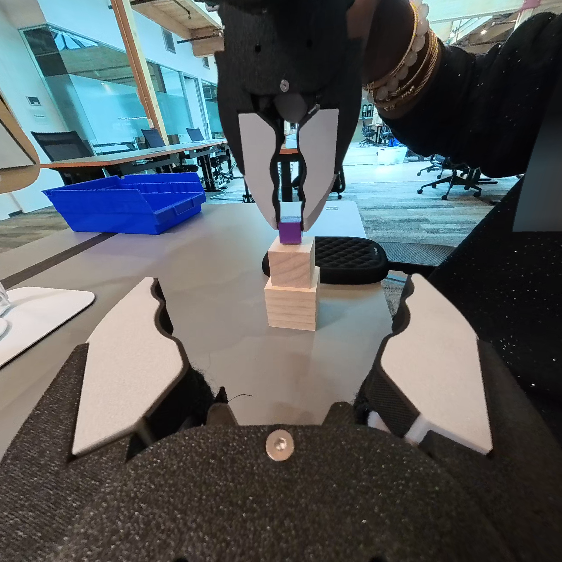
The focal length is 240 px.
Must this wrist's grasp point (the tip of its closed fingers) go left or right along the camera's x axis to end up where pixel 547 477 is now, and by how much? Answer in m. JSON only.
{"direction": "right", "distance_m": 0.054}

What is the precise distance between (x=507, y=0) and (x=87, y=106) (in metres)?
7.377

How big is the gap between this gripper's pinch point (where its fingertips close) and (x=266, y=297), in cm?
9.8

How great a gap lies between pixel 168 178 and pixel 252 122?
2.008ft

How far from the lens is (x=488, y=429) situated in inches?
2.18

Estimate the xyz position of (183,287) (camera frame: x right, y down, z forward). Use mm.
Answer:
(-141, 9, 342)

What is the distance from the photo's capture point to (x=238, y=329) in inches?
10.21

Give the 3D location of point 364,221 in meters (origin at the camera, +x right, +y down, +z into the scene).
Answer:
(0.881, -0.631, 2.486)

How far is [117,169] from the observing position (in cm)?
208.0

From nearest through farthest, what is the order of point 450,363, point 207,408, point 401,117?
point 450,363
point 207,408
point 401,117

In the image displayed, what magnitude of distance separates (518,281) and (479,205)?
3.275 metres

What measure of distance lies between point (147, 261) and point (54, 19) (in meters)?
5.982

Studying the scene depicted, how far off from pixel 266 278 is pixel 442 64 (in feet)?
0.988

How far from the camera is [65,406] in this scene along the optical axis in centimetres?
6.2

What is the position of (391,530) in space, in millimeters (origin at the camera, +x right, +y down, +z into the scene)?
(18, 41, 39)

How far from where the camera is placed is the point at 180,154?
3141 millimetres

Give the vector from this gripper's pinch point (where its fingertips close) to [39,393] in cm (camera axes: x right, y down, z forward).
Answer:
(-21.1, 10.7, 6.2)

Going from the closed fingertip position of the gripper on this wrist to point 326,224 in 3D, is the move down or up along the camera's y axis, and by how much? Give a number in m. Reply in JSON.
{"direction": "up", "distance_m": 0.113}

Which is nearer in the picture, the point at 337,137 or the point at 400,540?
the point at 400,540

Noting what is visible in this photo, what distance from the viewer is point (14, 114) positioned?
3.633 metres

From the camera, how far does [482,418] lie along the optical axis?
5.7 centimetres

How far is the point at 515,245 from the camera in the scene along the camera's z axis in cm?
23.2

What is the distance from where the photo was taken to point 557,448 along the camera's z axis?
5.2 centimetres

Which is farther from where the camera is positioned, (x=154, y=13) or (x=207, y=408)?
(x=154, y=13)

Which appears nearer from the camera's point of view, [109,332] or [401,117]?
[109,332]

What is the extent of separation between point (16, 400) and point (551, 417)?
1.354ft

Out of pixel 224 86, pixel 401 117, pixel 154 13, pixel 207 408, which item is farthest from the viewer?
pixel 154 13
